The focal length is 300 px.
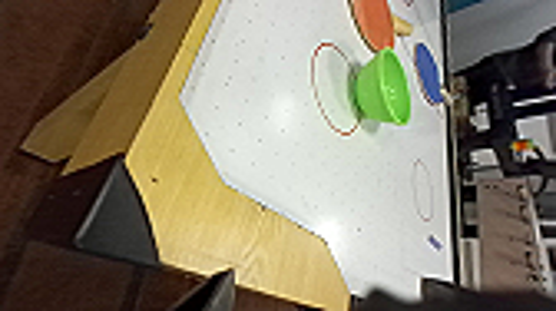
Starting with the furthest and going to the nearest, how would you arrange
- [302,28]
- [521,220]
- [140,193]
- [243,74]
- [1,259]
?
1. [521,220]
2. [1,259]
3. [302,28]
4. [243,74]
5. [140,193]

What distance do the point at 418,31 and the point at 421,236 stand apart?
525 mm

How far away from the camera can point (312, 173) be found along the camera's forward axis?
0.331 meters

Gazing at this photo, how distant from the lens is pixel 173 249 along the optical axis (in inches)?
7.01

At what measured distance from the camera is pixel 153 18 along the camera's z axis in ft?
1.103

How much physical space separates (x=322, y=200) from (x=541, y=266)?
1959 millimetres

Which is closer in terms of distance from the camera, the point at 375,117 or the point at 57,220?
the point at 57,220

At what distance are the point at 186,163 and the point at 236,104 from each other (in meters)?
0.086

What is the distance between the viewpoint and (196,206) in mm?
195

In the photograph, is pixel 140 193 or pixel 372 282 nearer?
pixel 140 193

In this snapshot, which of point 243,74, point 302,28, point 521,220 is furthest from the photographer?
point 521,220

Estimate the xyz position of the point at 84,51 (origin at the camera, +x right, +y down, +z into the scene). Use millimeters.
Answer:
(-571, -309, 886)

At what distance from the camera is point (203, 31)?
0.222 m

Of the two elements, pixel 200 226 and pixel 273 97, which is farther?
pixel 273 97

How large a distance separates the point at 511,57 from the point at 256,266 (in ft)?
7.740

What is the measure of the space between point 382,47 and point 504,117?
1733 millimetres

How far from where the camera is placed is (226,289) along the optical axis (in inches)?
4.28

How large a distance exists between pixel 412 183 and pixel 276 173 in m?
0.378

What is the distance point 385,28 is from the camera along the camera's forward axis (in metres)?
0.547

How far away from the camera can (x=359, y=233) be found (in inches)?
15.31

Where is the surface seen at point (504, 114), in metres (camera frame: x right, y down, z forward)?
(1.370, -0.251, 1.811)

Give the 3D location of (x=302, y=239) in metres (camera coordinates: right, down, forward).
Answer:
(0.023, 0.076, 0.271)

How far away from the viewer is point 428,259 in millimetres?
570
